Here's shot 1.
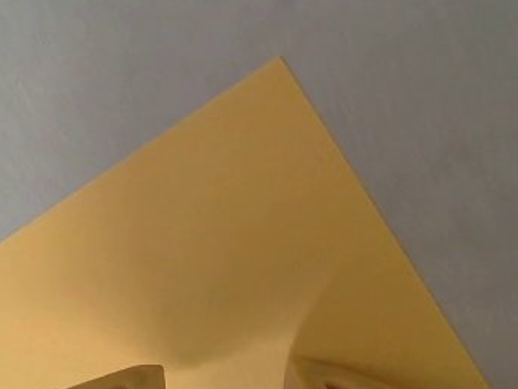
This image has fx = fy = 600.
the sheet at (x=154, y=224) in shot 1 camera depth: 92 mm
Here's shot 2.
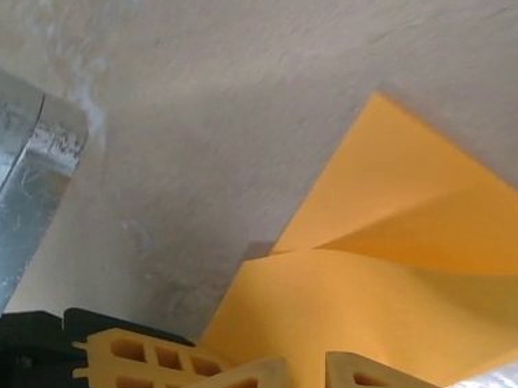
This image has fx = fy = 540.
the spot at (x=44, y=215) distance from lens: 99 mm
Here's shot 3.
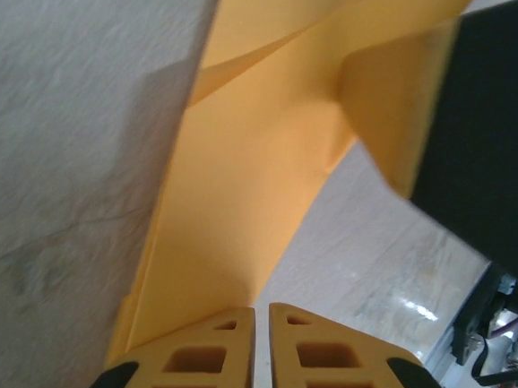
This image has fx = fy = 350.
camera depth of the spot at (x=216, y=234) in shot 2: 166 mm
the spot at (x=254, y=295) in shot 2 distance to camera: 162 mm
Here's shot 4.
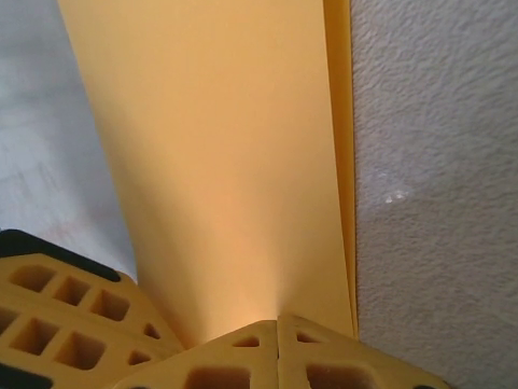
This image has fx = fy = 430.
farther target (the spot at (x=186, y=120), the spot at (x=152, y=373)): the spot at (x=186, y=120)
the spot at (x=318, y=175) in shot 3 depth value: 105 mm
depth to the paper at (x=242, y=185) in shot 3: 80 mm
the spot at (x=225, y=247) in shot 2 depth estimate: 166 mm
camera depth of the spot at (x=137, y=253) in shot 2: 184 mm
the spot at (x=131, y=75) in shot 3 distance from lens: 66 mm
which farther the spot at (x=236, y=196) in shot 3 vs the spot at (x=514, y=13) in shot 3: the spot at (x=236, y=196) in shot 3
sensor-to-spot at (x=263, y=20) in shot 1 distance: 73 mm
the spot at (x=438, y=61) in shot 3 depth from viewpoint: 61 mm
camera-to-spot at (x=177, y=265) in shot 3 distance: 74 mm
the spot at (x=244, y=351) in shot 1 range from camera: 95 mm
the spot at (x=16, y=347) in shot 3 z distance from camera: 66 mm
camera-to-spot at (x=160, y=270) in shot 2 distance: 180 mm
